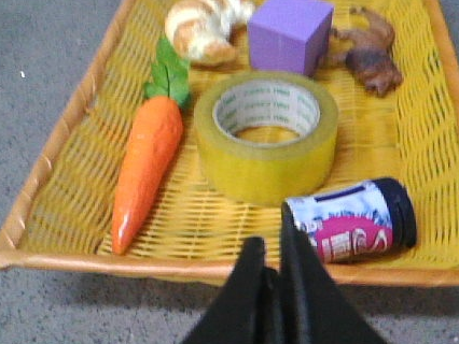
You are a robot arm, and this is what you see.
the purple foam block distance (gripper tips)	36.7 centimetres.
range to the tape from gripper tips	25.6 centimetres.
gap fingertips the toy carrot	31.2 centimetres.
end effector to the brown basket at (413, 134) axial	29.6 centimetres.
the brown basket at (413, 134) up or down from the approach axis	Down.
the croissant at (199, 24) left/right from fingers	6.9 centimetres to the left.
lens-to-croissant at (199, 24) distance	49.5 centimetres.
